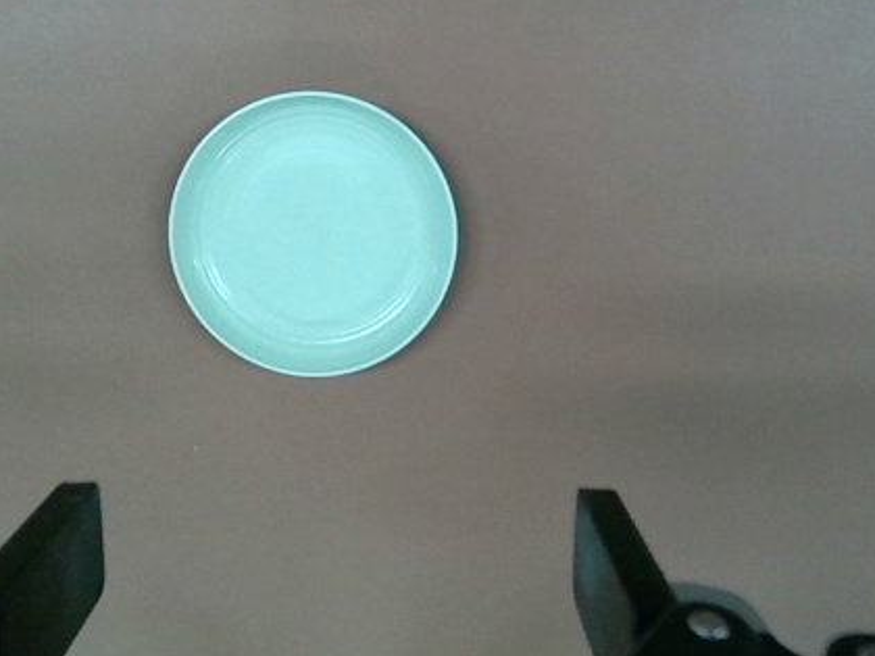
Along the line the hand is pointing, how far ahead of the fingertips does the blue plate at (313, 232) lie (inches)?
Around 16.2 inches.

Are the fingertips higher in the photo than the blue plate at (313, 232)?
No.

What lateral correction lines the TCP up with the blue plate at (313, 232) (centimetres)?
4.6 centimetres to the left.

